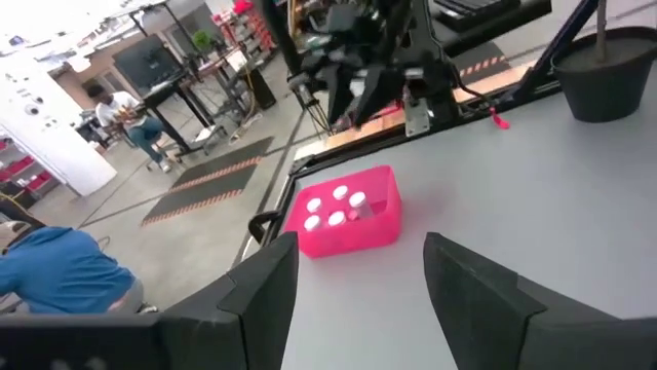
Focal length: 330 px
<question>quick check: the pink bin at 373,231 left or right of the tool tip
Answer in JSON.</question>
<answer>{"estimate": "right"}</answer>
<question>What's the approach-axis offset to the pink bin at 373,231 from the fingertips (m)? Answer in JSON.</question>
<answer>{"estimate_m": 0.350}</answer>
